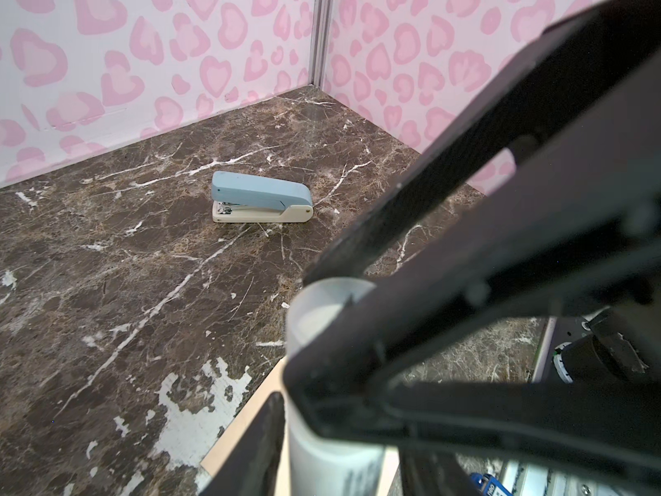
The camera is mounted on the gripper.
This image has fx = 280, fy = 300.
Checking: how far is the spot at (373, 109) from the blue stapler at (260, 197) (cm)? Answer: 48.1
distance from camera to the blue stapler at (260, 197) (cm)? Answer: 40.7
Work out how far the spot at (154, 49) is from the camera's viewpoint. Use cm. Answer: 48.2
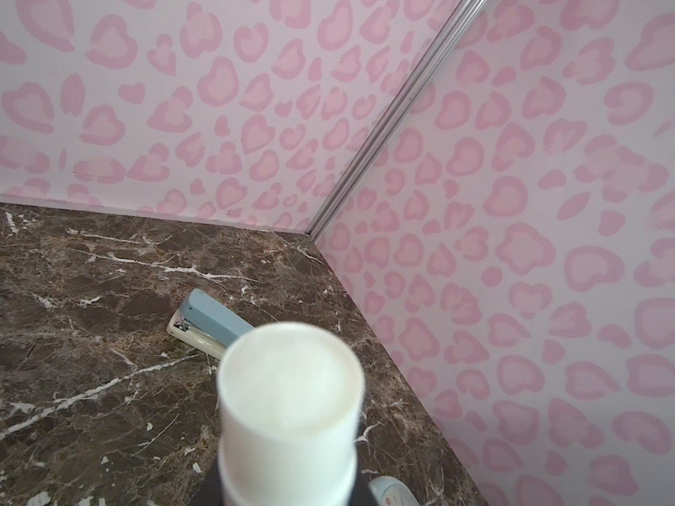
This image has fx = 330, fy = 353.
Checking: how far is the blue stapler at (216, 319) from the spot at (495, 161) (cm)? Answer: 58.2
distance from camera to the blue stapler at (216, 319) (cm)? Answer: 42.1
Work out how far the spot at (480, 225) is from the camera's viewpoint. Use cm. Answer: 70.6
